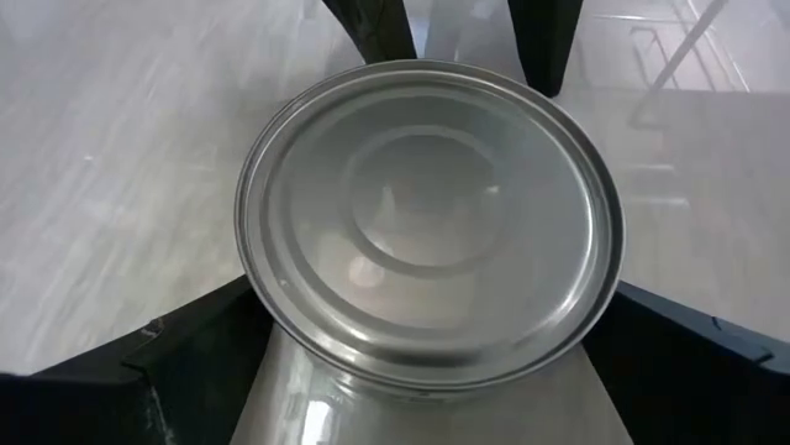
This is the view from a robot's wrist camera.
[request] How much jaw opening does the flat-lidded grey tin require? Give it in cm.
[reply] 8.3 centimetres
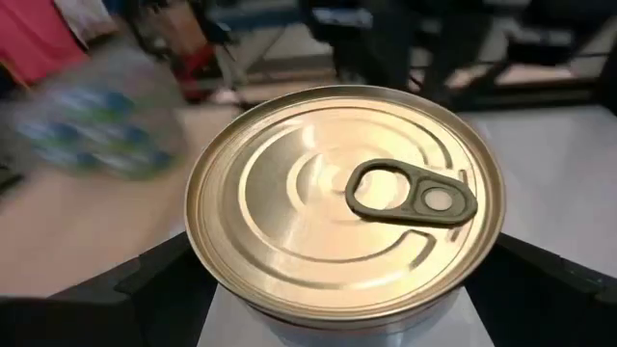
[request] How much jaw opening does the gold-lidded tin require? Give it in cm.
[reply] 8.4 centimetres
